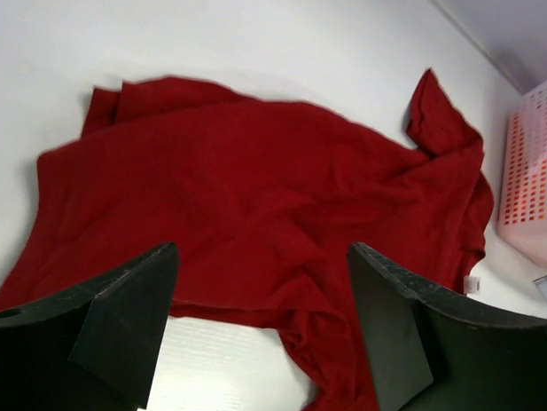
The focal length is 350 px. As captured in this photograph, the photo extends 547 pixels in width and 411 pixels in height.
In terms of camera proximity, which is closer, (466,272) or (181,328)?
(181,328)

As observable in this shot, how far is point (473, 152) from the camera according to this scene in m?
0.509

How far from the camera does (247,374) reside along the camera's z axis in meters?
0.313

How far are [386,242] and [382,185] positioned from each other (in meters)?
0.071

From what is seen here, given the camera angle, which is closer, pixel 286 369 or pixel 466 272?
pixel 286 369

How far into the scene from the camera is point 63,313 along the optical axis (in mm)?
73

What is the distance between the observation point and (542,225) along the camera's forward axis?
50.3 cm

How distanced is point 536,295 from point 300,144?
58.1 centimetres

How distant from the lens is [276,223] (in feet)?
1.075

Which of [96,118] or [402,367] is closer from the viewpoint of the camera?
[402,367]

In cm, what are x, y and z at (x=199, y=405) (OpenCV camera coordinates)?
(-6.2, 16.7, 28.6)

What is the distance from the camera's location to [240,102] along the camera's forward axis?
0.326 m

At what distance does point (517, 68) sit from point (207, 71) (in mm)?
681

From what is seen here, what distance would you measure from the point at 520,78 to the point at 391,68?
16.73 inches

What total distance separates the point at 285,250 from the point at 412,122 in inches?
11.06

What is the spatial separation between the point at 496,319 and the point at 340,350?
1.022 ft

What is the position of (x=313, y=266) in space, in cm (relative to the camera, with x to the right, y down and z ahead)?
(4.0, 6.2, 34.7)

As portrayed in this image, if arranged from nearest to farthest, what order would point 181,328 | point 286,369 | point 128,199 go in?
point 128,199, point 181,328, point 286,369

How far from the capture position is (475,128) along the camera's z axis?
58.4 centimetres

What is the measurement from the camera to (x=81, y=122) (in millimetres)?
262

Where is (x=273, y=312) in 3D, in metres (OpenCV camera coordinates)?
(0.000, 0.100, 0.321)

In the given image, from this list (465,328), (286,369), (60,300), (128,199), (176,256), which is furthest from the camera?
(286,369)

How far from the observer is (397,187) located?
0.425m
